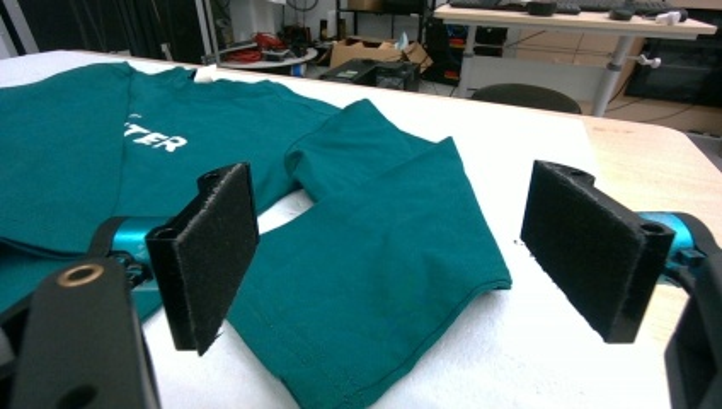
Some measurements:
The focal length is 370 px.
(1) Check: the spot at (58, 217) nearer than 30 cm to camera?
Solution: Yes
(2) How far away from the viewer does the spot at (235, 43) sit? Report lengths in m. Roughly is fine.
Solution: 2.71 m
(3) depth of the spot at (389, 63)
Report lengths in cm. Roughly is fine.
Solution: 181 cm
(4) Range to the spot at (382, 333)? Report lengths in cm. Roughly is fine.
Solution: 16 cm
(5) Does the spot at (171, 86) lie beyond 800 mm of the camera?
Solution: No
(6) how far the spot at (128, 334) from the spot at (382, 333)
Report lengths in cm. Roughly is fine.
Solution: 12 cm
